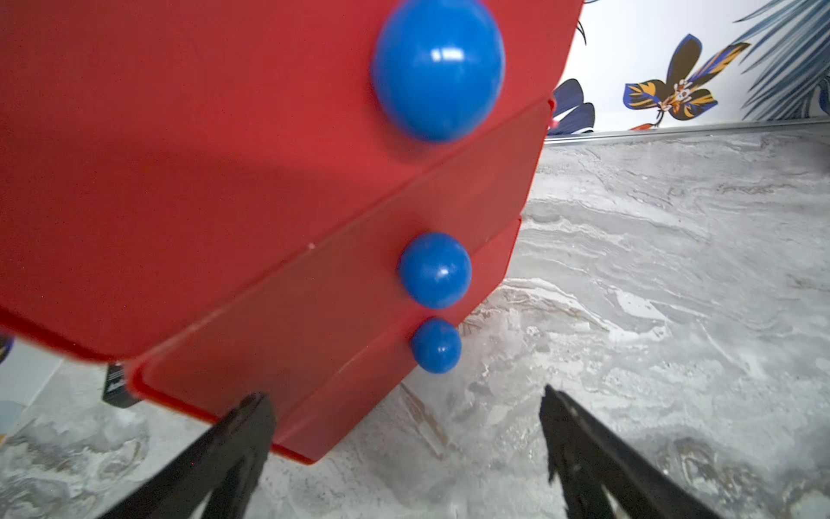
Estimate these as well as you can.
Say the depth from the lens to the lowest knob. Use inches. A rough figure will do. 7 inches.
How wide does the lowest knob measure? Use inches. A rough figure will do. 1 inch.
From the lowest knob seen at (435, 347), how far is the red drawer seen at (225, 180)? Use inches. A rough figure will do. 5 inches.
